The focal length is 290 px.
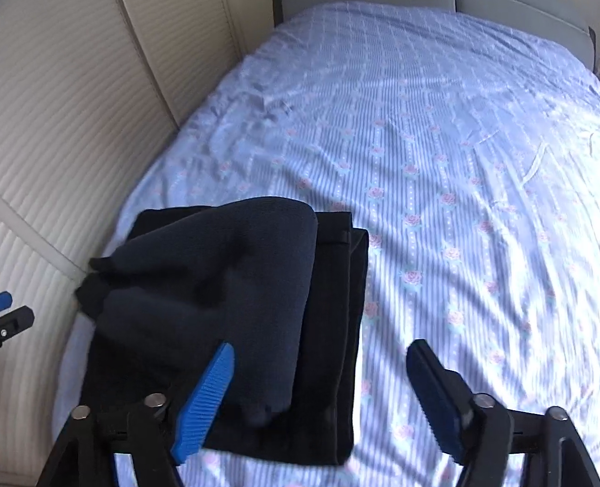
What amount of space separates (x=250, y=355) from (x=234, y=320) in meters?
0.024

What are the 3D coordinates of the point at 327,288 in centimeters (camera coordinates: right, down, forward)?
(2.2, 3.7, 22.8)

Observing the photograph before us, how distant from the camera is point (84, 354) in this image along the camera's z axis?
0.318 meters

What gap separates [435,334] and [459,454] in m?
0.235

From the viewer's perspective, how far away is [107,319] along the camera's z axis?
0.194 meters

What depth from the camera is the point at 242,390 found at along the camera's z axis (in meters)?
0.157

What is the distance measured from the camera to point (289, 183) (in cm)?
41.0

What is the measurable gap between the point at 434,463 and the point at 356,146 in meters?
0.443

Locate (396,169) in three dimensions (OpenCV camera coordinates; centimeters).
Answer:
(13.9, -11.1, 39.3)

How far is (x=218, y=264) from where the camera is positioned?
20.2 cm

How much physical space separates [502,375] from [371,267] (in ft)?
0.635

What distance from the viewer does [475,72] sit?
57.6 centimetres

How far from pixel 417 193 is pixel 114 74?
3.945ft

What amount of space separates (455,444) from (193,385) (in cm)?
7.8

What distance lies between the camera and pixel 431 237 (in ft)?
1.063

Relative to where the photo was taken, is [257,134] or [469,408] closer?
[469,408]

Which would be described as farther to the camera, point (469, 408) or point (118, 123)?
point (118, 123)

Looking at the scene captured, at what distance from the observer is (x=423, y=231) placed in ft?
1.085

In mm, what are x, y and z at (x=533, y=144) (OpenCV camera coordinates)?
(442, -205, 389)

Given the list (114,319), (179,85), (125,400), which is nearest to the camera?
(114,319)

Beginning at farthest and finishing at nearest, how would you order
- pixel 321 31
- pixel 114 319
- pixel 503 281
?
pixel 321 31, pixel 503 281, pixel 114 319

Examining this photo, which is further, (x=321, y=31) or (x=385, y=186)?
(x=321, y=31)

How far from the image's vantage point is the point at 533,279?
26.6 cm
